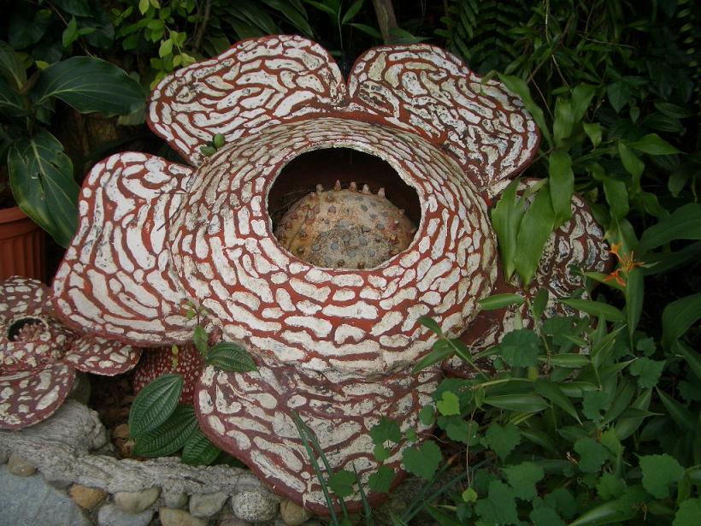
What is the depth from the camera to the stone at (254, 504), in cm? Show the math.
Opposite edges: (231, 506), (277, 506)
Physical size across the view ≈ 8.4 cm
Size in the image = 277 − 231 = 46 px
Focal length ≈ 710 px
Distance from the camera = focal length × physical size ÷ size in the image = 710 × 8.4 ÷ 46 = 129.7 cm
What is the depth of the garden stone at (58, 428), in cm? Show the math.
Opposite edges: (0, 430), (106, 435)
Physical size across the view ≈ 23.1 cm
Size in the image = √((106 − 0)² + (435 − 430)²) = 106 px
Distance from the camera = focal length × physical size ÷ size in the image = 710 × 23.1 ÷ 106 = 154.7 cm
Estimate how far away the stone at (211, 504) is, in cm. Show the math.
Opposite edges: (189, 502), (227, 498)
Physical size across the view ≈ 7.9 cm
Size in the image = √((227 − 189)² + (502 − 498)²) = 38 px
Distance from the camera = focal length × physical size ÷ size in the image = 710 × 7.9 ÷ 38 = 147.6 cm
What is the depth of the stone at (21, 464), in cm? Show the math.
Opposite edges: (8, 459), (35, 473)
Physical size across the view ≈ 6.1 cm
Size in the image = √((35 − 8)² + (473 − 459)²) = 30 px
Distance from the camera = focal length × physical size ÷ size in the image = 710 × 6.1 ÷ 30 = 144.4 cm
